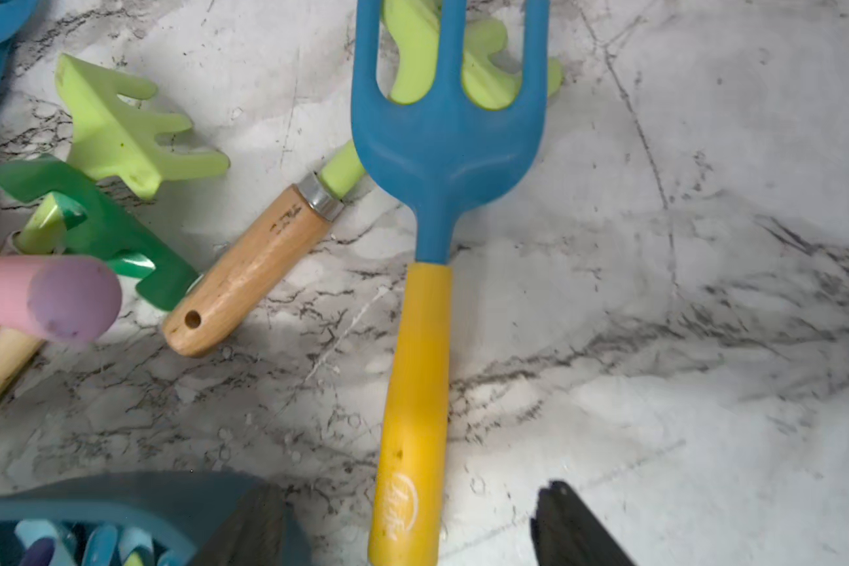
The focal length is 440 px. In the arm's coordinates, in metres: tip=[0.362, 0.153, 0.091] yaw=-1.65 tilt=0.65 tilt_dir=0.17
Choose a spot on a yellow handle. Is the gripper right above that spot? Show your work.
Yellow handle: at (411, 392)
Going straight down, the gripper lands at: (441, 449)
Offset right in the picture ≈ -0.009 m
Offset up in the picture ≈ 0.018 m
Picture right, in the arm's axes = (cos(yaw), sin(yaw)) = (cos(-1.65), sin(-1.65)) = (-0.079, -0.997)
Picture up, in the arm's axes = (-sin(yaw), cos(yaw)) = (0.997, -0.079)
Move = offset right × picture right + offset up × picture up = -0.009 × (-0.079, -0.997) + 0.018 × (0.997, -0.079) = (0.019, 0.008) m
Target = tip + move = (0.362, 0.153) + (0.019, 0.008) = (0.381, 0.161) m
Length of the move = √(0.019² + 0.008²) = 0.021 m
Lined up (within 0.02 m)? 0.021 ≥ 0.02, so no
